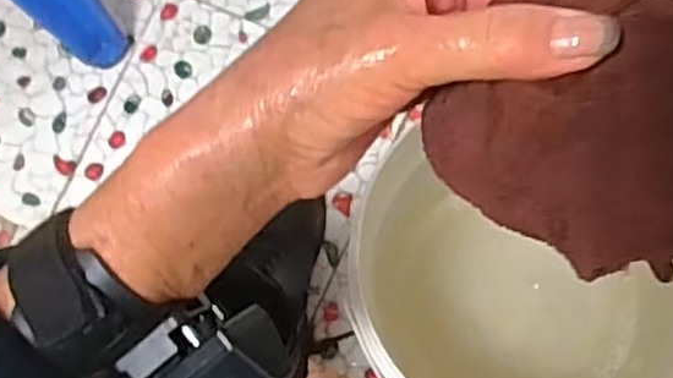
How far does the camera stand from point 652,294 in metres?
0.68

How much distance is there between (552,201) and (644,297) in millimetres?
480

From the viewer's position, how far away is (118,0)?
2.919 ft

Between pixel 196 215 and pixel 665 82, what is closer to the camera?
pixel 665 82

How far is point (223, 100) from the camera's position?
0.24 m

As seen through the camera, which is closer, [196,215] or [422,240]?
[196,215]

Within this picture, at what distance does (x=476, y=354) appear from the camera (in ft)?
2.36

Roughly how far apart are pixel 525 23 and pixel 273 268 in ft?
1.54

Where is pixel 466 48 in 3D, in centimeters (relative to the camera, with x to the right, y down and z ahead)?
(3.6, -3.8, 22.2)

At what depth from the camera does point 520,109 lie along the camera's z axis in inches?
9.31

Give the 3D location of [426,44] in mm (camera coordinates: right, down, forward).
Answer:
(25, -39, 223)

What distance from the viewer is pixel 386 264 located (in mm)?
718

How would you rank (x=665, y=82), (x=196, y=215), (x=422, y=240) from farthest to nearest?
(x=422, y=240) > (x=196, y=215) > (x=665, y=82)

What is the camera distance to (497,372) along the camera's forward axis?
0.71 metres

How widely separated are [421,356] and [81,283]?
1.711ft

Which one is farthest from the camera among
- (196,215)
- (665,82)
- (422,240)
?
(422,240)

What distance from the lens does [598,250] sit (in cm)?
26.5

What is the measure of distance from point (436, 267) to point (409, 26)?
1.703 feet

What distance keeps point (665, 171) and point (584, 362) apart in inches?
20.22

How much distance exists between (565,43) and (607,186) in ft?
0.15

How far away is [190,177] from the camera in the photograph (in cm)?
23.8

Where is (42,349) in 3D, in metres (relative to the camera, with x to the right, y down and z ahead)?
(-0.090, 0.050, 0.238)
